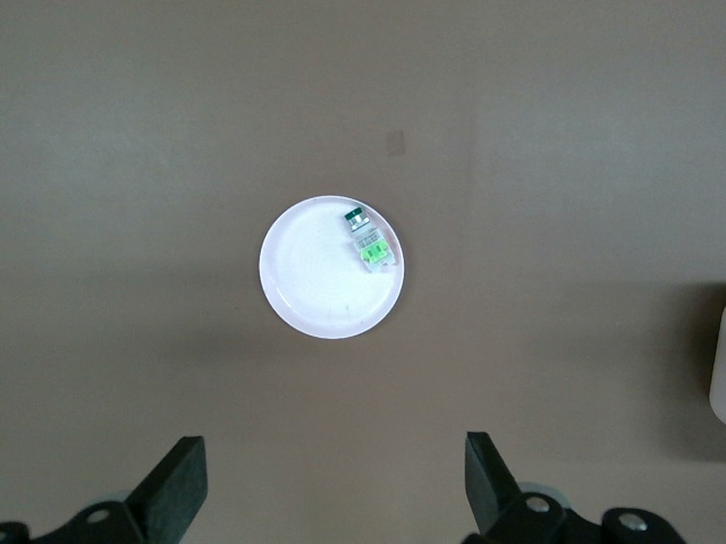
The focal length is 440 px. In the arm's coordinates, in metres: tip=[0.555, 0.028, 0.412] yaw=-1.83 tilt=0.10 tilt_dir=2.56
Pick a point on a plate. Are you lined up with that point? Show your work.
Plate: pixel (319, 286)
Going straight down, the gripper lands at: (368, 267)
Offset right in the image: about -0.065 m
Offset up in the image: about -0.023 m
Image right, in the arm's axes = (cos(yaw), sin(yaw)) = (cos(-1.83), sin(-1.83)) = (-0.256, -0.967)
Image up, in the arm's axes = (-sin(yaw), cos(yaw)) = (0.967, -0.256)
Move = offset right * image right + offset up * image up = -0.065 * (-0.256, -0.967) + (-0.023) * (0.967, -0.256) = (-0.006, 0.069) m
Target = tip + move = (0.555, 0.028) + (-0.006, 0.069) = (0.549, 0.097) m
Length of the move = sqrt((-0.006)^2 + 0.069^2) = 0.069 m
Lined up (within 0.02 m)? 0.069 >= 0.02, so no
